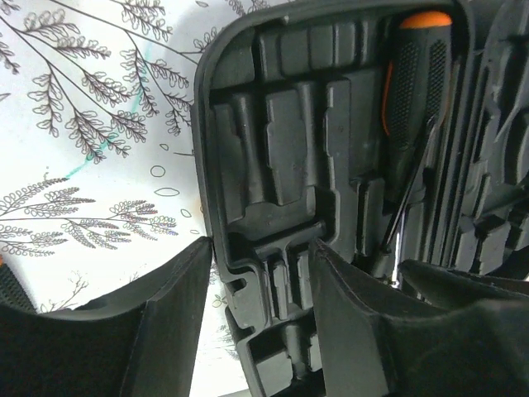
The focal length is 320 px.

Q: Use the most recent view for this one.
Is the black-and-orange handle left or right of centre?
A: right
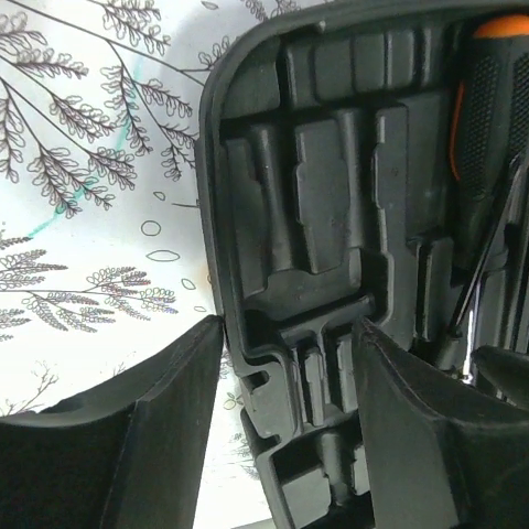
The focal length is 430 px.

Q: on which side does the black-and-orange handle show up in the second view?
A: right
